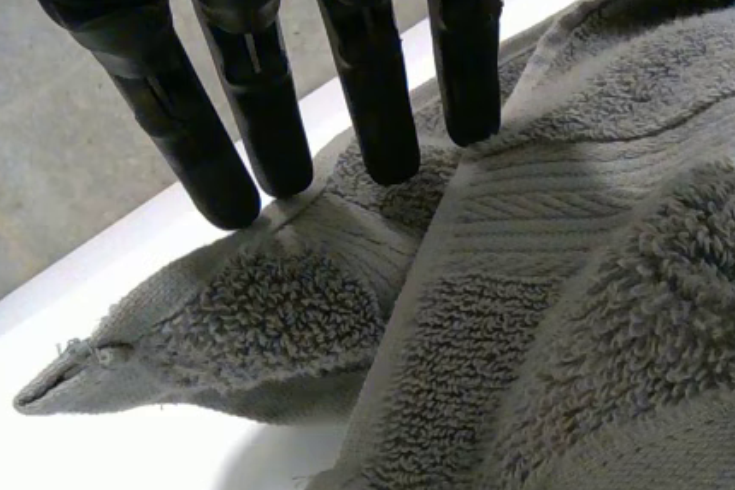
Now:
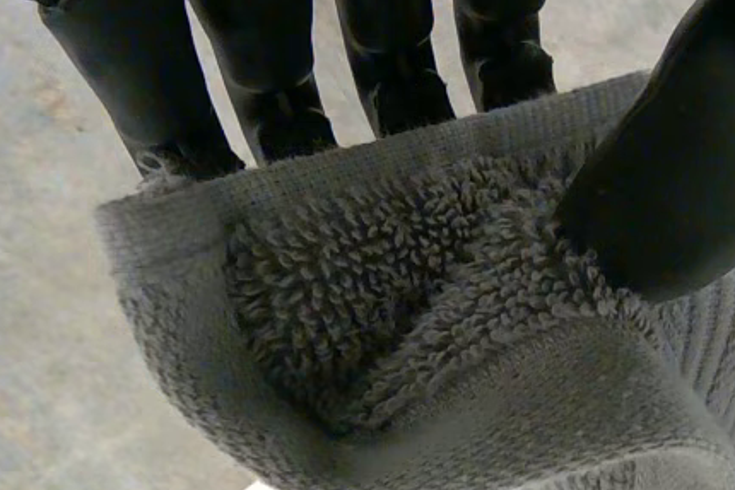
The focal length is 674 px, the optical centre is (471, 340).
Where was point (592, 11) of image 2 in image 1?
out of view
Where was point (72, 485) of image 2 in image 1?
out of view
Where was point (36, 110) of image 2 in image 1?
out of view
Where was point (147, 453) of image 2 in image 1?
[40, 134]
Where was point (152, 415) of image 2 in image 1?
[42, 88]
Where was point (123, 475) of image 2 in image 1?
[13, 157]
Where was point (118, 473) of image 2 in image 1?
[7, 154]
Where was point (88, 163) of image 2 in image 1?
out of view
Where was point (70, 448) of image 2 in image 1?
out of view
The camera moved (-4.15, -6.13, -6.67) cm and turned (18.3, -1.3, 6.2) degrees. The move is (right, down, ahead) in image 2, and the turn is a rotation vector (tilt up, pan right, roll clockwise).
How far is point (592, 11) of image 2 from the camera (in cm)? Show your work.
In image 1: out of view, so can't triangulate
Depth ≈ 81.5 cm
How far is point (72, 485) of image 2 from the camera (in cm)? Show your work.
In image 1: out of view, so can't triangulate
Depth ≈ 64.7 cm
